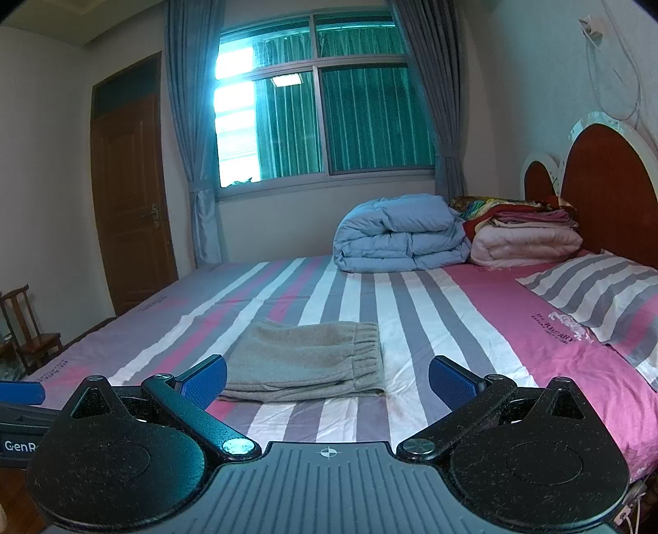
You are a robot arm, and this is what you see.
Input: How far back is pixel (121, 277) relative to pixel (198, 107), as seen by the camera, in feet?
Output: around 1.8 ft
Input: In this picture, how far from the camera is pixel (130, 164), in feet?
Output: around 6.6 ft
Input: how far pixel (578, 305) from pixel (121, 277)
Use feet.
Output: around 10.1 ft
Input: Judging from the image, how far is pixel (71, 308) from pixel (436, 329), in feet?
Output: around 9.4 ft
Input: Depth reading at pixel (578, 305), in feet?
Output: around 2.0 ft
